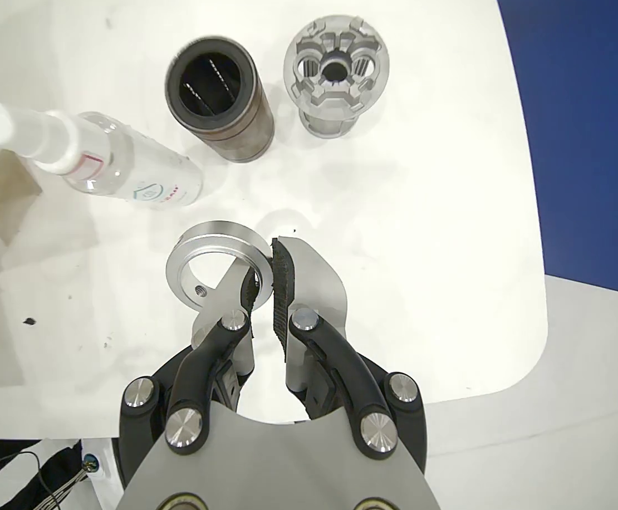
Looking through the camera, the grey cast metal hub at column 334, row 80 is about 15 centimeters away.
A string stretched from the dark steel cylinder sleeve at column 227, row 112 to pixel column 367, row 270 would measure 14 centimeters.
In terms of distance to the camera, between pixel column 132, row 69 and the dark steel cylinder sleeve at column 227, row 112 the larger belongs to pixel column 132, row 69.
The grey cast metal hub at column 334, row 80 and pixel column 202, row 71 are 7 centimeters apart.
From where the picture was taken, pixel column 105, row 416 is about 23 centimeters away.
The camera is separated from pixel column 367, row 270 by 21 centimeters.
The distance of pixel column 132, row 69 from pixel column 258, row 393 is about 28 centimeters.
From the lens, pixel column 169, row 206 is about 20 centimeters away.
